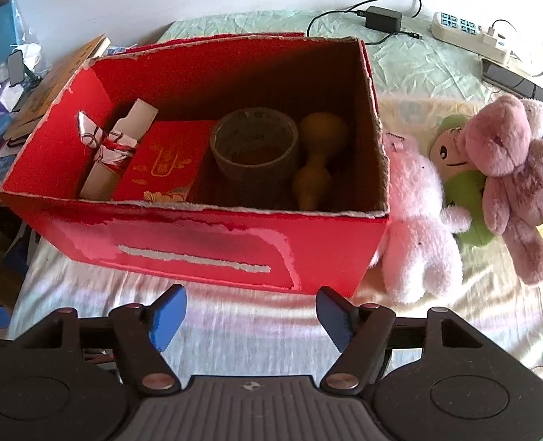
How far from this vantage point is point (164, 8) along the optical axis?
21.55 inches

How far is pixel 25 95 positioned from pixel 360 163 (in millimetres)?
789

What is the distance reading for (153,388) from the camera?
2.07 inches

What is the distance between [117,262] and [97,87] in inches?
7.90

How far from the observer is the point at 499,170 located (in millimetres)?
189

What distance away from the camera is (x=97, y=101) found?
0.299 m

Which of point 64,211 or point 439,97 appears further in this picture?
point 439,97

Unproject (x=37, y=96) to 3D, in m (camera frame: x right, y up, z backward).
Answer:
(-0.451, 0.241, -0.448)

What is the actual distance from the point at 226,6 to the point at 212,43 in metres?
0.415

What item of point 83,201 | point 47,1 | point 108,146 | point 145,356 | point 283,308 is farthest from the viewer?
point 47,1

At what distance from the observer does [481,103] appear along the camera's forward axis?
0.365 meters

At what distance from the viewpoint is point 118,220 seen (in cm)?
17.4

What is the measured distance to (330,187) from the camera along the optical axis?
0.275 meters

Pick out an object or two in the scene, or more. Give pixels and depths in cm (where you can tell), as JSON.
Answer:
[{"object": "power strip", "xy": [469, 32], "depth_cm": 42.1}, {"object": "brown tape ring", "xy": [253, 147]}, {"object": "mauve bear", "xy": [524, 177]}, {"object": "pale pink plush", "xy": [417, 219], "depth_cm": 22.3}, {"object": "flat red packet", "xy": [167, 166], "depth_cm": 28.4}, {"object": "green-bodied doll", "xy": [461, 189], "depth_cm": 23.7}]

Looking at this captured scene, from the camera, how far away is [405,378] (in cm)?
5.7

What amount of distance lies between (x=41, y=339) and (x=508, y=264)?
35.3cm

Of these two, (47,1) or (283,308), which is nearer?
(283,308)

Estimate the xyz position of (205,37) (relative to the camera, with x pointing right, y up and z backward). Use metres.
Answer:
(-0.060, 0.173, -0.255)
